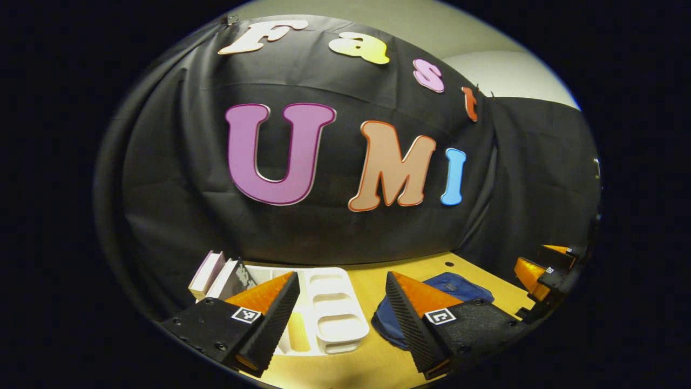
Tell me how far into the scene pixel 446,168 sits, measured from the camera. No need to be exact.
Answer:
593mm.
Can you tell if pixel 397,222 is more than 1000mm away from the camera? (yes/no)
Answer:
No.
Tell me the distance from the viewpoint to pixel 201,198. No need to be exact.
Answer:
400mm.
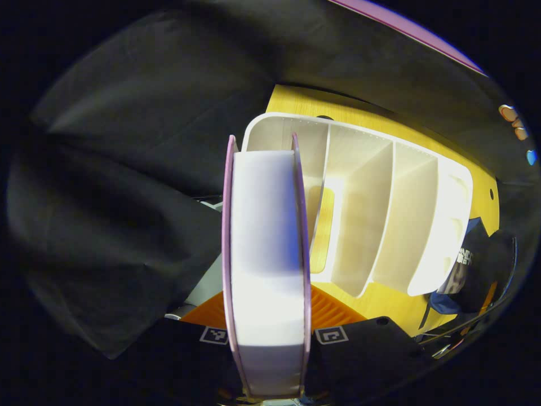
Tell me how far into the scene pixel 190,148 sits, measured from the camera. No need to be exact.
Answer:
399mm.
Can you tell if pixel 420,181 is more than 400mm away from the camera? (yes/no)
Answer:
No.
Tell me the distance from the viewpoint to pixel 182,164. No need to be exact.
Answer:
431mm.
